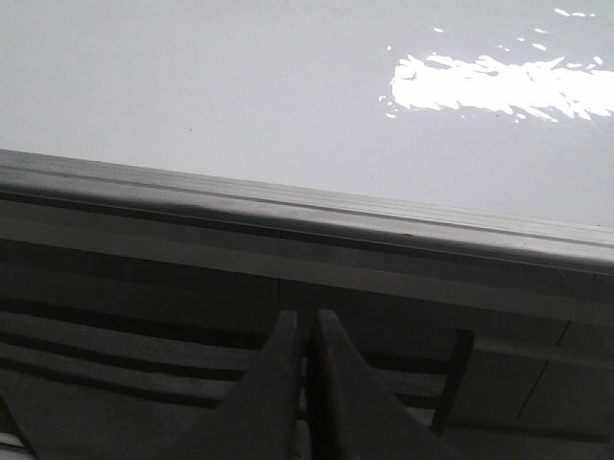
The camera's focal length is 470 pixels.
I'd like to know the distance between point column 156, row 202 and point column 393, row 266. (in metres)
~0.126 m

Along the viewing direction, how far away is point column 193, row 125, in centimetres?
About 25.8 cm.

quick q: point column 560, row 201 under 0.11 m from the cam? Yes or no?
No

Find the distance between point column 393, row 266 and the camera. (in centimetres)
The depth is 24.6 cm.

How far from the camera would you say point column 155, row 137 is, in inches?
Depth: 10.2 in.

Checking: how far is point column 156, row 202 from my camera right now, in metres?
That's 0.241 m.

